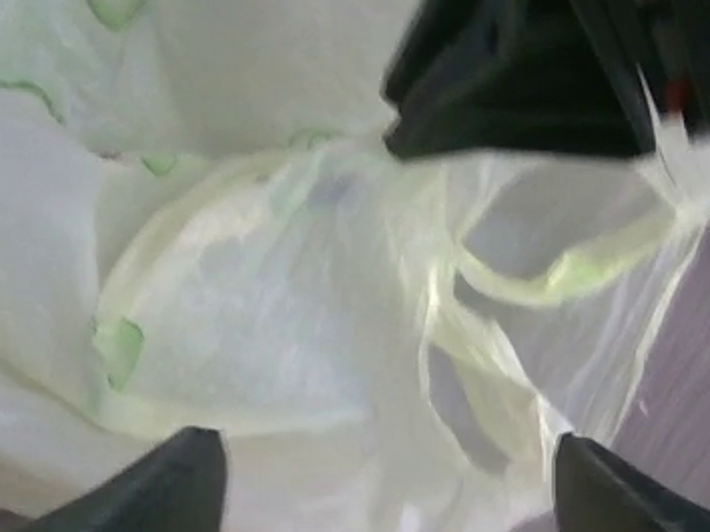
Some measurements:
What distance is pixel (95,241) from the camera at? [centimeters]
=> Around 27.2 cm.
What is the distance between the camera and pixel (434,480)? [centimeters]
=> Around 25.9 cm.
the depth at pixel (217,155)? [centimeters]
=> Around 37.6 cm.
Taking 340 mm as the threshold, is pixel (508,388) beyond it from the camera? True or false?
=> False.
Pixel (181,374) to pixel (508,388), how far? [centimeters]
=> Around 10.9 cm.
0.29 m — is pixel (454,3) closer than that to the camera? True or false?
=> True.
